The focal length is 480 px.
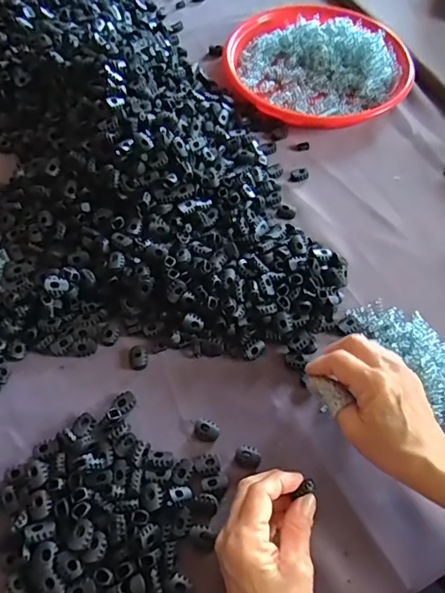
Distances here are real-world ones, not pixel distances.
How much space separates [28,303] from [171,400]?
16.7cm

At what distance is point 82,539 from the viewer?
358mm

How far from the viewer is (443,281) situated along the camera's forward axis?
0.51 meters

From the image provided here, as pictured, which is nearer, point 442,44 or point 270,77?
point 270,77

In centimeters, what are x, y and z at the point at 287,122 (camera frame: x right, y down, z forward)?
(8.5, -22.5, 61.6)

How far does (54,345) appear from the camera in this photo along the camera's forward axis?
1.485 feet

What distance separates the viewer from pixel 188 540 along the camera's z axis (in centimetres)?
37.0

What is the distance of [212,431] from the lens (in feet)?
1.35

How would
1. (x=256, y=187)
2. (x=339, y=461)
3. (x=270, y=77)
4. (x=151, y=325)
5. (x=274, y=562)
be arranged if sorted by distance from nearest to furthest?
(x=274, y=562)
(x=339, y=461)
(x=151, y=325)
(x=256, y=187)
(x=270, y=77)

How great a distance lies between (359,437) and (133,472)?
18.4 cm

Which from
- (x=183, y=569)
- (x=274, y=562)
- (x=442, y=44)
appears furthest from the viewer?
(x=442, y=44)

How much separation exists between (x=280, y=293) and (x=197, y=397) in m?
0.13

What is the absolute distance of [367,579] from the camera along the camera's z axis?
36.2 cm

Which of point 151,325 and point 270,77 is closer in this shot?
point 151,325

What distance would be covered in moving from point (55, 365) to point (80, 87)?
32.1 cm

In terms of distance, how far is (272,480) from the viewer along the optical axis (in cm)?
34.5

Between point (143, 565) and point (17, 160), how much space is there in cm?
48.3

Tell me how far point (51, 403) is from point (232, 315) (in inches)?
7.22

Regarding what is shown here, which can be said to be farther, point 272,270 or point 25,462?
point 272,270

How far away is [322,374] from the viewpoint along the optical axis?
391 millimetres

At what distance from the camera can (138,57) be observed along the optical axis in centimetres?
58.7

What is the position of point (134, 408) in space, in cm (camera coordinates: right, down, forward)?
(-7.8, 10.0, 42.6)

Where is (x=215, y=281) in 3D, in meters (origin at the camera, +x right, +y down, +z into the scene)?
(-0.007, -0.015, 0.457)
